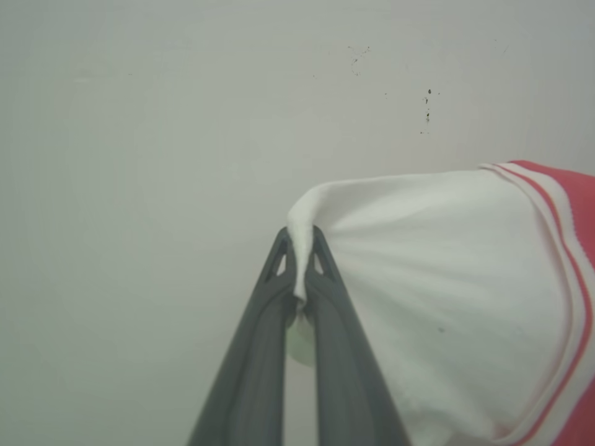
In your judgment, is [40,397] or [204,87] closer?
[204,87]

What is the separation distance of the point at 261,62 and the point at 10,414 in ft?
1.94

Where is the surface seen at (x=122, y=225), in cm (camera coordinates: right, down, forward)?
(-21.5, 0.3, 37.9)

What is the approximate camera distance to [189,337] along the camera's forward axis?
411 mm

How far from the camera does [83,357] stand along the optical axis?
0.41 m

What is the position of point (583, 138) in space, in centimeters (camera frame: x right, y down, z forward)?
(38.1, -11.2, 37.3)

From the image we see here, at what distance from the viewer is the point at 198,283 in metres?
0.40

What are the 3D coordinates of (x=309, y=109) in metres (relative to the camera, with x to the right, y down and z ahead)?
(0.014, -0.140, 0.371)

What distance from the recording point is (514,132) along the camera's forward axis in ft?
1.22

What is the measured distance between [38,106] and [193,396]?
411mm

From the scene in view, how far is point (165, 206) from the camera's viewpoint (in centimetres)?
37.9

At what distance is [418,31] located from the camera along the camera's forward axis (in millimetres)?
361

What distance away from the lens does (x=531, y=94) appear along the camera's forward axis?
37.1 cm

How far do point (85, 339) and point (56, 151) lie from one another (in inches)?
9.51

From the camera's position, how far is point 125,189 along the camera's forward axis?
0.37 m

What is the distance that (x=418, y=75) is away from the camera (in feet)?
1.22

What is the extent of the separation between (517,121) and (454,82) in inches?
3.79

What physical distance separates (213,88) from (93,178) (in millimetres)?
178

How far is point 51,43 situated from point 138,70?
9.6cm
